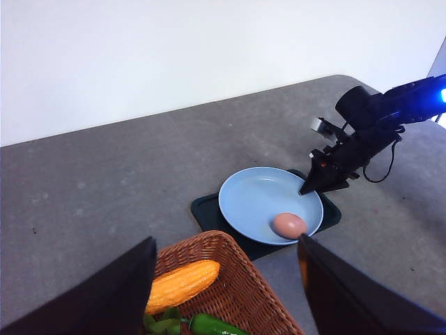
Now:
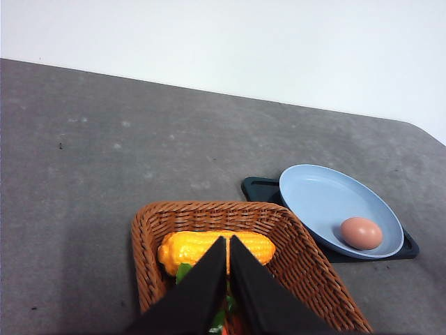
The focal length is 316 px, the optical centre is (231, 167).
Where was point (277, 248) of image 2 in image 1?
[221, 263]
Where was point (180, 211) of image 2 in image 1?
hidden
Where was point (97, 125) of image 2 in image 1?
[57, 196]
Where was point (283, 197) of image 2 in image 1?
[222, 213]
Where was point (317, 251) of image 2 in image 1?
[247, 263]
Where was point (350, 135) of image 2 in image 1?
[282, 114]
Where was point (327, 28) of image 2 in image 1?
[233, 27]
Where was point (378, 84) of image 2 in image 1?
[298, 54]
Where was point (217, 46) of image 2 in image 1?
[139, 78]
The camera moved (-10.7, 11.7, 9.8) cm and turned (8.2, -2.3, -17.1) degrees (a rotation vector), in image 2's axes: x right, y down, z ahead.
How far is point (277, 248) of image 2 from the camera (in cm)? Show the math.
Same point in image 1: (221, 263)
Lens distortion: small
Without the rotation = (221, 263) rotated by (-8.2, 2.3, 17.1) degrees = (197, 308)
Parallax in x = 197 - 277 = -80 px
Pixels from centre = 197 - 231 = -34 px
Depth = (focal length * move right - pixels from centre * move ahead) / parallax = (316 * (-10.7) - (-34) * 9.8) / (-80) = (-3381.2 - (-333.2)) / (-80) = -3048 / (-80) = 38.1 cm
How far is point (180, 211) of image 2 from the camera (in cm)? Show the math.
Same point in image 1: hidden, so can't triangulate
Depth by eye: about 34.4 cm
